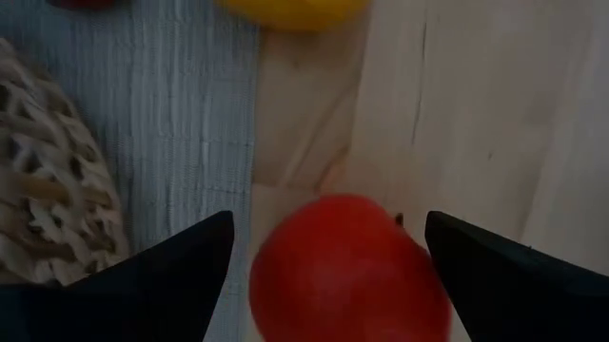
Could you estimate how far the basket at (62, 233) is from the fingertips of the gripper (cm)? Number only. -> 9.8
